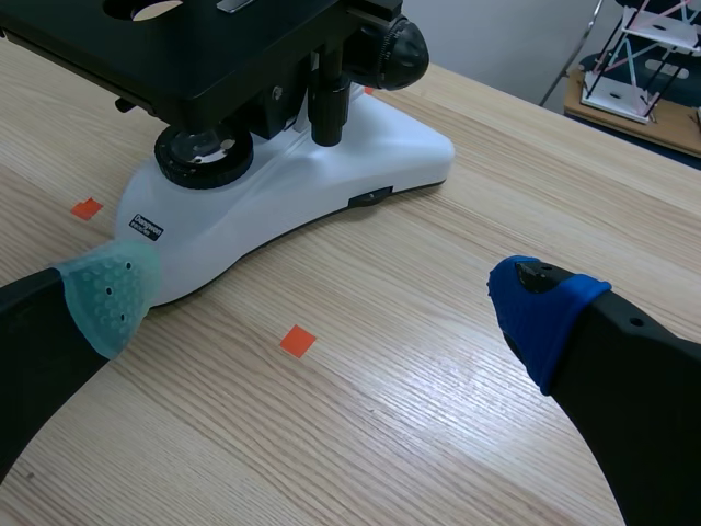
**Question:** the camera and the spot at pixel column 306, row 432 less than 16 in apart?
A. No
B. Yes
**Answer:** B. Yes

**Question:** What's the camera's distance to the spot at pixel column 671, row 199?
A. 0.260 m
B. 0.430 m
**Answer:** B. 0.430 m

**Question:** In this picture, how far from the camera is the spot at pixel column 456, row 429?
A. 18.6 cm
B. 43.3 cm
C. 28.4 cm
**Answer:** C. 28.4 cm

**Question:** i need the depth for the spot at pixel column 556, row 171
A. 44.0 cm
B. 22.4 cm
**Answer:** A. 44.0 cm

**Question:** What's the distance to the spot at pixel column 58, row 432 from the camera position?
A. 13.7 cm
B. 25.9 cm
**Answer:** B. 25.9 cm

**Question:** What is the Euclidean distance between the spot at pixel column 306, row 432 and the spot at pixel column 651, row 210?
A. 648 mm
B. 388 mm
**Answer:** B. 388 mm

